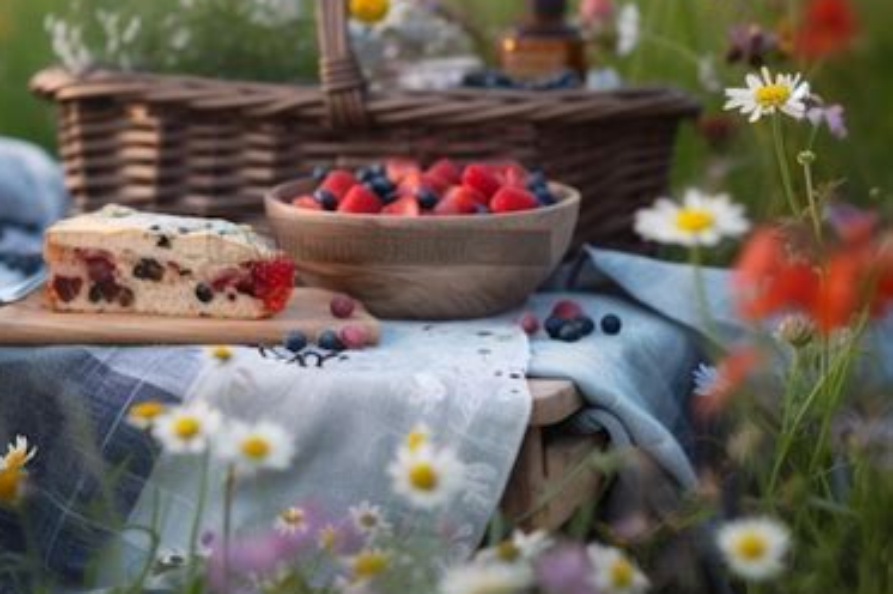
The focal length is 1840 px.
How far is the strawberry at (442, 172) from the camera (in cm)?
294.5
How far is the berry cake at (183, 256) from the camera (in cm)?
271.9
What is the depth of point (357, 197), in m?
2.811
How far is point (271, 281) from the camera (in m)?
2.703
